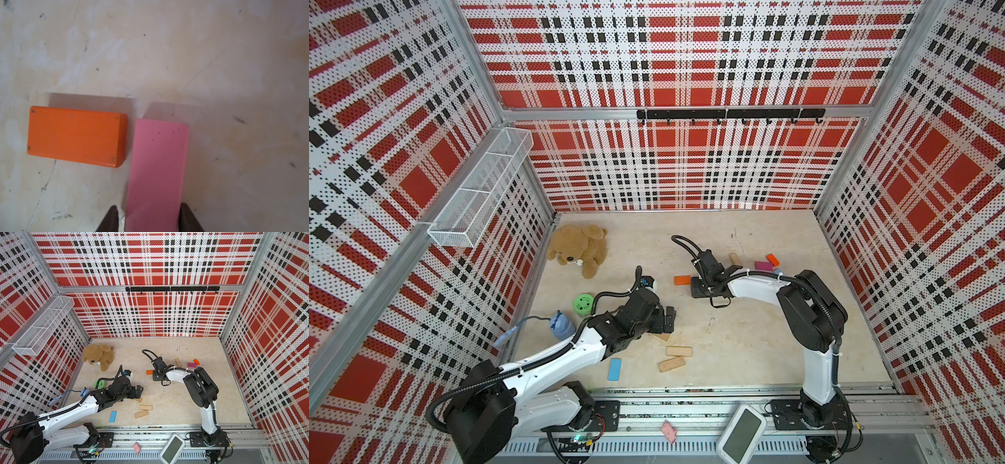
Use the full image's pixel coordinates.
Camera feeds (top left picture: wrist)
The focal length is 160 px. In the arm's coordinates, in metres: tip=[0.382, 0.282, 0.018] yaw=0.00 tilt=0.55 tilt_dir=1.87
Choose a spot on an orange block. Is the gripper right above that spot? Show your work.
Orange block: at (74, 135)
Spot straight below the gripper: (145, 217)
Error right in the picture ~ -0.040 m
Error up in the picture ~ 0.044 m
Picture right, in the arm's axes = (cos(yaw), sin(yaw)) = (cos(0.00), sin(0.00)) = (1.000, 0.000)
Picture up, in the arm's axes = (-sin(yaw), cos(yaw)) = (0.000, 1.000)
Move = error right * picture right + error up * picture up = -0.040 * (1.000, 0.000) + 0.044 * (0.000, 1.000) = (-0.040, 0.044) m
New position = tip + move = (0.382, 0.282) + (-0.040, 0.044) = (0.342, 0.326) m
Length of the move = sqrt((-0.040)**2 + 0.044**2) = 0.059 m
Lined up (within 0.02 m)? 0.059 >= 0.02, so no
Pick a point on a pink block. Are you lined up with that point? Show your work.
Pink block: at (155, 180)
Spot straight below the gripper: (145, 217)
Error right in the picture ~ 0.008 m
Error up in the picture ~ 0.022 m
Picture right, in the arm's axes = (cos(yaw), sin(yaw)) = (cos(0.00), sin(0.00)) = (1.000, 0.000)
Picture up, in the arm's axes = (-sin(yaw), cos(yaw)) = (0.000, 1.000)
Move = error right * picture right + error up * picture up = 0.008 * (1.000, 0.000) + 0.022 * (0.000, 1.000) = (0.008, 0.022) m
New position = tip + move = (0.382, 0.282) + (0.008, 0.022) = (0.390, 0.304) m
Length of the move = sqrt(0.008**2 + 0.022**2) = 0.023 m
Lined up (within 0.02 m)? 0.023 >= 0.02, so no
